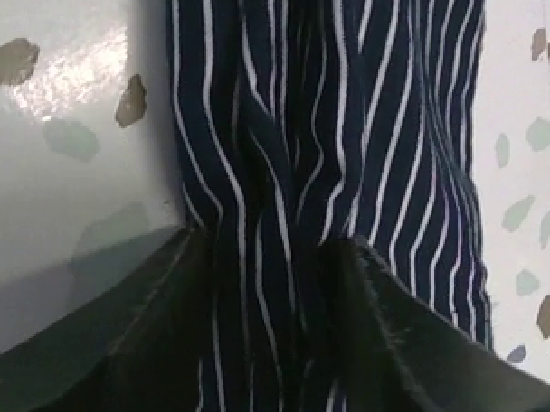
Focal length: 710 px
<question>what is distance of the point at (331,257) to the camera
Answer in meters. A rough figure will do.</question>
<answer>0.15 meters.</answer>
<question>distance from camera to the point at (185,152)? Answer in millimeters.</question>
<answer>142 millimeters.</answer>
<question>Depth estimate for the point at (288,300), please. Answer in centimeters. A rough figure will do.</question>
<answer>15 centimeters.</answer>
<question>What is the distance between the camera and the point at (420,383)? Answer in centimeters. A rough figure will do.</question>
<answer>7 centimeters.</answer>
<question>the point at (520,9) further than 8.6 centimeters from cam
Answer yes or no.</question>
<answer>Yes.</answer>
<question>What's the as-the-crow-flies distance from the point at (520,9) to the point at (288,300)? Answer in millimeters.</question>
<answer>117 millimeters.</answer>
